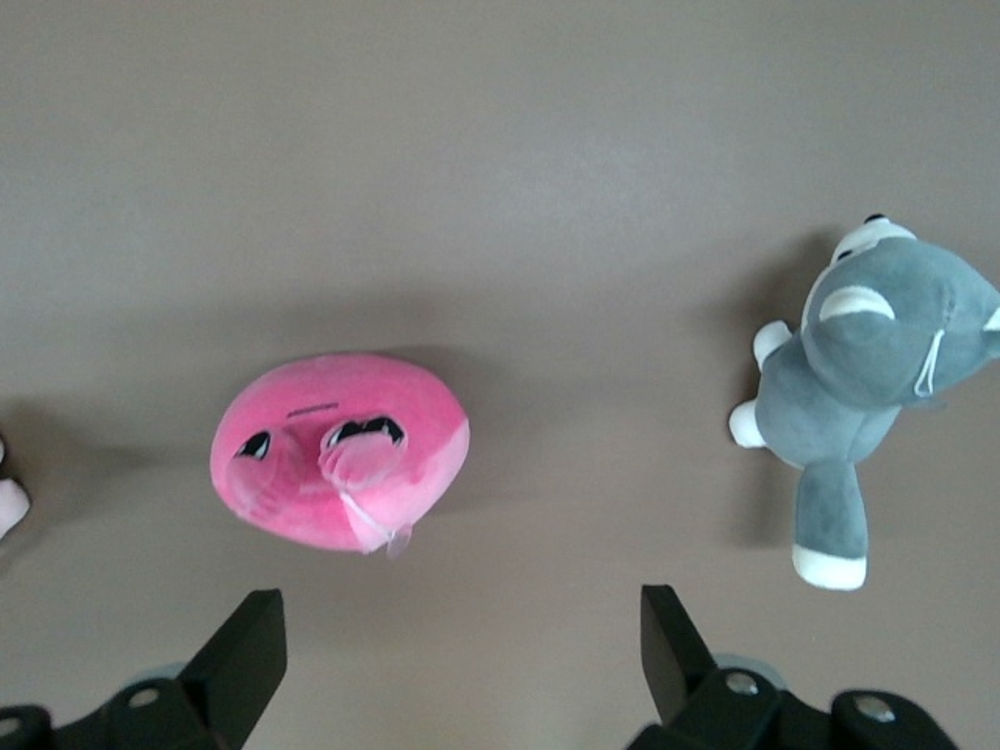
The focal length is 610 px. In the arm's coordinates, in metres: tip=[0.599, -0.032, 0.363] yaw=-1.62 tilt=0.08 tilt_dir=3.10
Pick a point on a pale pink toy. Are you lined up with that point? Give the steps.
Pale pink toy: at (335, 452)
Where the gripper would land: (486, 361)
Gap right in the image ≈ -0.083 m
Gap up in the image ≈ -0.018 m
Image right, in the arm's axes = (cos(yaw), sin(yaw)) = (cos(-1.62), sin(-1.62)) = (-0.049, -0.999)
Image up, in the arm's axes = (-sin(yaw), cos(yaw)) = (0.999, -0.049)
Move = gap right * image right + gap up * image up = -0.083 * (-0.049, -0.999) + (-0.018) * (0.999, -0.049) = (-0.014, 0.084) m
Goal = tip + move = (0.599, -0.032) + (-0.014, 0.084) = (0.585, 0.052) m
Distance to move = sqrt((-0.014)^2 + 0.084^2) = 0.085 m
Lined up (within 0.02 m)? 0.085 >= 0.02, so no
